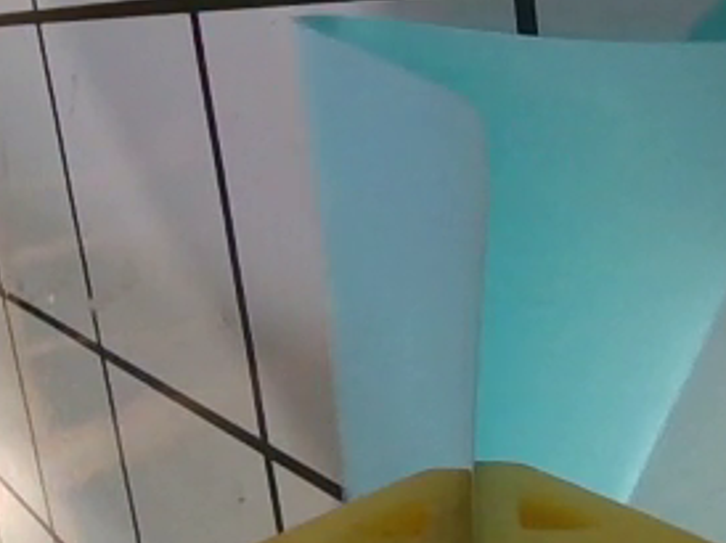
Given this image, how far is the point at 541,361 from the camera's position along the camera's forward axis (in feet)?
0.477

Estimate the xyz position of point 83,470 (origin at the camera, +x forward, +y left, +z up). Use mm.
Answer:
(374, 94, -66)

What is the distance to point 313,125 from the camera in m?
0.187

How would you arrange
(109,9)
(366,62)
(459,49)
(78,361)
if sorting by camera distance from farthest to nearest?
1. (78,361)
2. (109,9)
3. (366,62)
4. (459,49)

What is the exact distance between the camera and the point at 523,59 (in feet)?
0.429

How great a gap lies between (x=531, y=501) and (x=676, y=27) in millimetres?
60

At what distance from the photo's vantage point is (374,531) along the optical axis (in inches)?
3.21

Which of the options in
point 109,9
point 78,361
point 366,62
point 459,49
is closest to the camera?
point 459,49

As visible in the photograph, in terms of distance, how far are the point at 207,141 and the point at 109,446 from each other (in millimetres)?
148

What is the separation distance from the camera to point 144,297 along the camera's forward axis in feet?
0.930

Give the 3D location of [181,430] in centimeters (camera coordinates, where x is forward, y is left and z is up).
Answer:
(28.5, 4.7, -4.1)

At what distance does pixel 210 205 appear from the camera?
23.4cm

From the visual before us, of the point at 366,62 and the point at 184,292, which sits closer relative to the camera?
the point at 366,62

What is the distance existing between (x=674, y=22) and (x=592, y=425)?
5.9 cm

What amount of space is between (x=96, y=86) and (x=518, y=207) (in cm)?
16.5

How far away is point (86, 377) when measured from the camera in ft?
1.131

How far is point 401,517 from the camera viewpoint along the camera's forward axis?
84mm

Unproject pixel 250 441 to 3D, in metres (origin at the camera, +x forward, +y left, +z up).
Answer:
(0.250, 0.025, -0.038)

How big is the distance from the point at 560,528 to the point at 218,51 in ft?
0.495

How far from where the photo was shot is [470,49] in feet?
0.445

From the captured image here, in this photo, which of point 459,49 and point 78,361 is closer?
point 459,49

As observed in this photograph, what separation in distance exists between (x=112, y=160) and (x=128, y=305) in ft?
0.139
